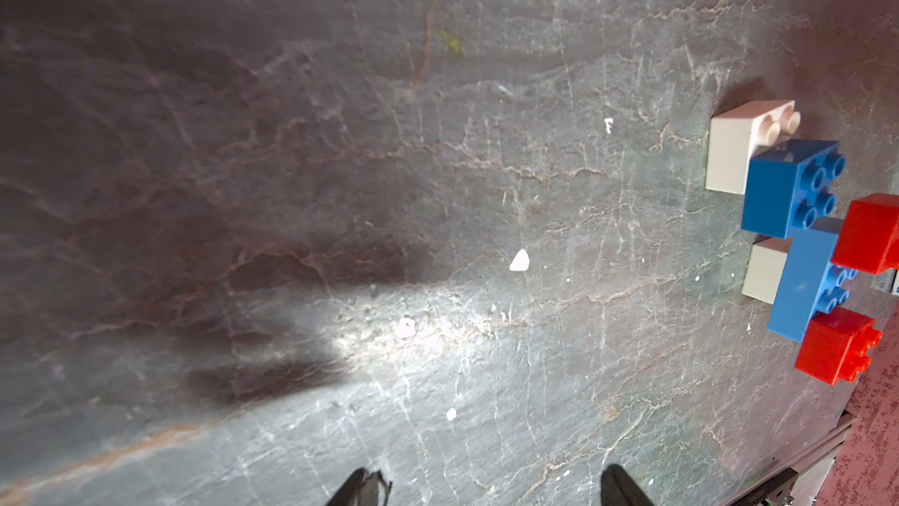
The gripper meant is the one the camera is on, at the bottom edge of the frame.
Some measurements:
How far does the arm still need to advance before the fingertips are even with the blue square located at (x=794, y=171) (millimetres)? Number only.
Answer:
89
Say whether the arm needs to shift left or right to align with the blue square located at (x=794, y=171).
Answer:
right
